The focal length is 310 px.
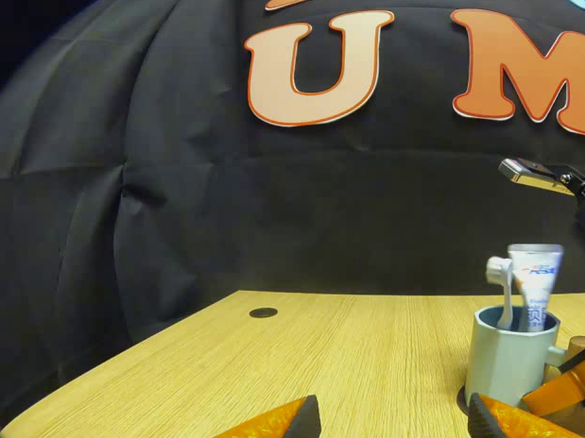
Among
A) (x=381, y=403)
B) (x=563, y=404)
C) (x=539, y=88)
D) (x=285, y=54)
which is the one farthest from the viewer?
(x=285, y=54)

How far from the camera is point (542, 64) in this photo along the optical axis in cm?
36.7

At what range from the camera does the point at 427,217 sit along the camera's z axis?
1.644 ft

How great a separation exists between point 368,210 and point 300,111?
248mm

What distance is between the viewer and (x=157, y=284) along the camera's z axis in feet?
1.942

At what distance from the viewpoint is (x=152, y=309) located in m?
0.582

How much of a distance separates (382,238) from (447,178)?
0.172 metres

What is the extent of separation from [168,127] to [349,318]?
0.573 m

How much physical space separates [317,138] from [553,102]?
459mm

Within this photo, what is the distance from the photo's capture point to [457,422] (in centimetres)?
17.5

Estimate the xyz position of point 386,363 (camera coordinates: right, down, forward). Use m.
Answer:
(0.103, 0.195, 0.307)

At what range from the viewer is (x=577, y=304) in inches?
14.18

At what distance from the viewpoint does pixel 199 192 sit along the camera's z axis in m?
0.619

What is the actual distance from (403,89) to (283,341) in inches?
20.13

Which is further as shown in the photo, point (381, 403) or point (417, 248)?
point (417, 248)

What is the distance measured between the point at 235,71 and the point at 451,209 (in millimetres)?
545

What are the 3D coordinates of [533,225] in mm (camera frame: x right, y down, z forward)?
(440, -6, 433)

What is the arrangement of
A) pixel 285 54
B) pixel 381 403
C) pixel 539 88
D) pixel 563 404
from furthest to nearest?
pixel 285 54
pixel 539 88
pixel 381 403
pixel 563 404

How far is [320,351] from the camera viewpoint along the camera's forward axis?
0.361 metres

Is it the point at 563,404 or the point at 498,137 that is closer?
the point at 563,404

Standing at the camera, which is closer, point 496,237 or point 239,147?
point 496,237

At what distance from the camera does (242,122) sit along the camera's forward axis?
581mm

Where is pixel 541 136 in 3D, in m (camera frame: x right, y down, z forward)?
(0.429, -0.205, 0.401)
